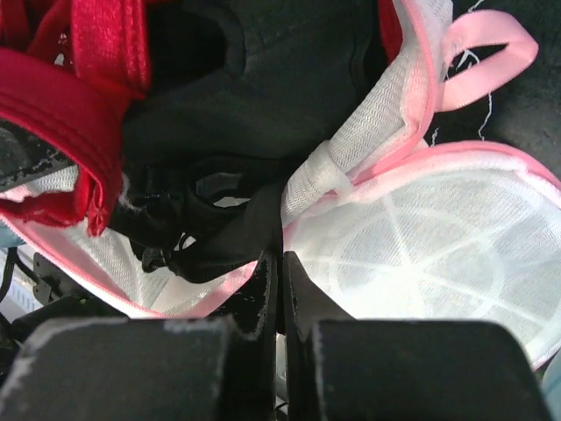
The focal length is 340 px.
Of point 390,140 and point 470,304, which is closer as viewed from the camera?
point 390,140

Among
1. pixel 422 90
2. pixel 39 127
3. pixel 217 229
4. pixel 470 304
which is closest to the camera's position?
pixel 39 127

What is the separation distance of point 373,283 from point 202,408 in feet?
0.598

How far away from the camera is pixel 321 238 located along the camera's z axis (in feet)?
0.614

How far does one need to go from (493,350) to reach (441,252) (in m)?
0.167

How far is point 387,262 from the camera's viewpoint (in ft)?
0.634

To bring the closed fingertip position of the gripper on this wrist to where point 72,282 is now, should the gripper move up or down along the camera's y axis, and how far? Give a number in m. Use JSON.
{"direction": "down", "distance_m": 0.056}

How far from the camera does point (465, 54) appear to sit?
0.561 feet

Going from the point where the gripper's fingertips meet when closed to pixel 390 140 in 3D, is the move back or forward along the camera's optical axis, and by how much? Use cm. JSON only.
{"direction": "back", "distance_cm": 1.9}

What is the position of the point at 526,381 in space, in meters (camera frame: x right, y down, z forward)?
(0.021, 0.015, 0.030)

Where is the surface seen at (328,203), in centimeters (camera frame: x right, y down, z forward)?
(1.9, -0.5, 15.1)

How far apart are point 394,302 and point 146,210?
14.6 cm

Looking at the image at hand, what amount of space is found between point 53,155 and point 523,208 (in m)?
0.198

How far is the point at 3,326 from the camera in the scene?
29.0 centimetres

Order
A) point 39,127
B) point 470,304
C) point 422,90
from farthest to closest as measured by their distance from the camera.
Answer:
point 470,304 → point 422,90 → point 39,127

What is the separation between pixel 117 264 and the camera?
153mm

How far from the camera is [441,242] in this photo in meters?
0.182

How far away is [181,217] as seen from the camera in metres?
0.163

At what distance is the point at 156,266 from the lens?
16.0 centimetres

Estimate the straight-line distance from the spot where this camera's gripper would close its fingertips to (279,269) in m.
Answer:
0.028

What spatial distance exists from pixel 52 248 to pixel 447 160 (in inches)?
6.27

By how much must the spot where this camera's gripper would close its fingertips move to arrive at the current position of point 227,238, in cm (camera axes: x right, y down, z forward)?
(-2.4, -0.9, 0.8)

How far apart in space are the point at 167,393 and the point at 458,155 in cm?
13.7

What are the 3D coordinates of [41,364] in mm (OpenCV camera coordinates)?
(-22, 14, 31)

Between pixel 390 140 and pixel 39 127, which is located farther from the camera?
pixel 390 140

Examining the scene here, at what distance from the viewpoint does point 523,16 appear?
6.22 inches

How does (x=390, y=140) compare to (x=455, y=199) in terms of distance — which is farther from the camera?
(x=455, y=199)
